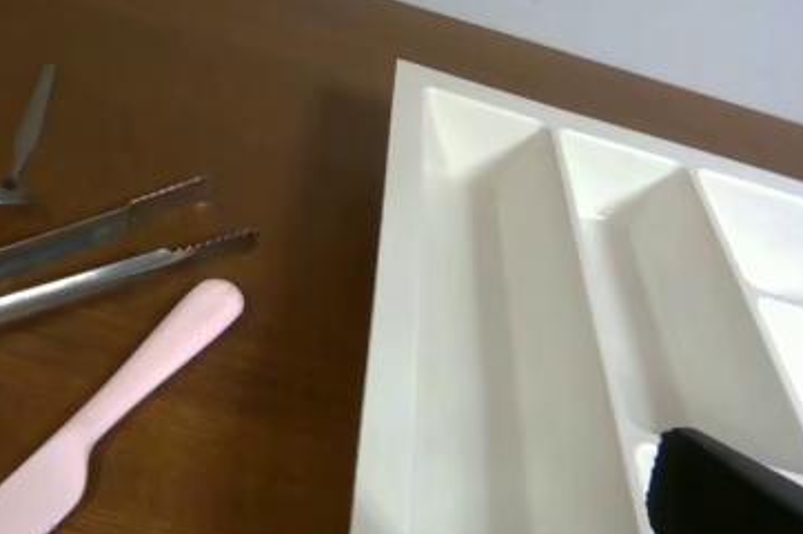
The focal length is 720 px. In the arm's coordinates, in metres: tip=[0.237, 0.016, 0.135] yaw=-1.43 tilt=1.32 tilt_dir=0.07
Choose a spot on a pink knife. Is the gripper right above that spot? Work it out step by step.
Pink knife: pixel (29, 504)
Spot straight below the gripper: below the image
Error right in the image ~ -0.053 m
Error up in the image ~ 0.060 m
Image right, in the arm's axes = (cos(yaw), sin(yaw)) = (cos(-1.43), sin(-1.43)) = (0.140, -0.990)
Image up, in the arm's axes = (-sin(yaw), cos(yaw)) = (0.990, 0.140)
Move = error right * image right + error up * image up = -0.053 * (0.140, -0.990) + 0.060 * (0.990, 0.140) = (0.052, 0.061) m
Goal = tip + move = (0.237, 0.016) + (0.052, 0.061) = (0.289, 0.077) m
Length of the move = sqrt(0.052**2 + 0.061**2) = 0.080 m
Lined up (within 0.02 m)? 0.080 >= 0.02, so no
